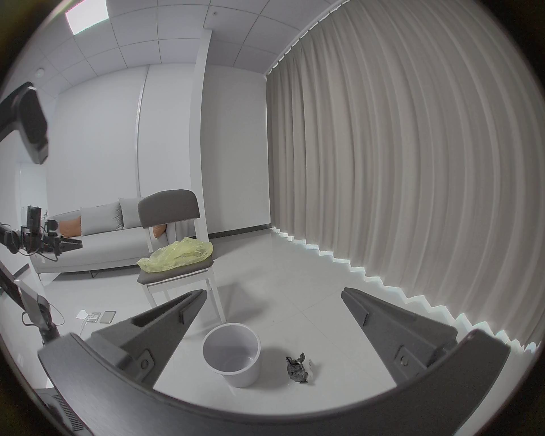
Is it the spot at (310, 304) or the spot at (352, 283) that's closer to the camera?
The spot at (310, 304).

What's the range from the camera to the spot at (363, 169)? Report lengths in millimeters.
1045 millimetres.

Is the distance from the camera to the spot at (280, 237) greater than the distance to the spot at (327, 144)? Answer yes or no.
Yes.

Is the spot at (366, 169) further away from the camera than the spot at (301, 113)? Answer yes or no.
No.

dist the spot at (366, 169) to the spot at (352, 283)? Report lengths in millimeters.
937 millimetres.

